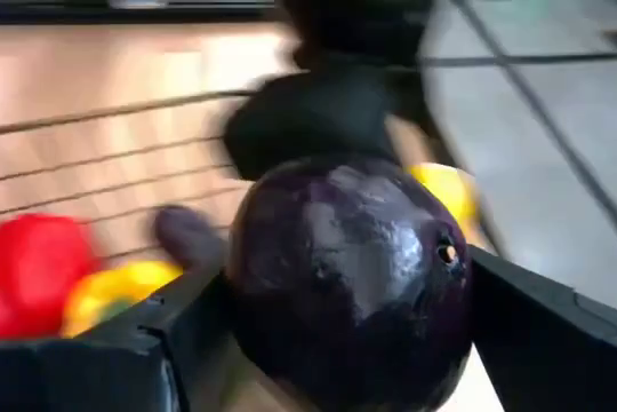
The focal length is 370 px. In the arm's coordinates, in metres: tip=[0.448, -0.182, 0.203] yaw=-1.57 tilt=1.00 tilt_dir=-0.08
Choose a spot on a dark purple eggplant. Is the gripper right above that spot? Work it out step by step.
Dark purple eggplant: at (345, 287)
Where the gripper would land: (345, 270)
Error right in the image ≈ -0.008 m
Error up in the image ≈ -0.020 m
Image right, in the arm's axes = (cos(yaw), sin(yaw)) = (cos(-1.57), sin(-1.57)) = (0.001, -1.000)
Image up, in the arm's axes = (-sin(yaw), cos(yaw)) = (1.000, 0.001)
Move = error right × image right + error up × image up = -0.008 × (0.001, -1.000) + (-0.020) × (1.000, 0.001) = (-0.020, 0.008) m
Target = tip + move = (0.448, -0.182) + (-0.020, 0.008) = (0.428, -0.174) m
Distance to move = √((-0.020)² + 0.008²) = 0.022 m
Lined up (within 0.02 m)? 0.022 ≥ 0.02, so no
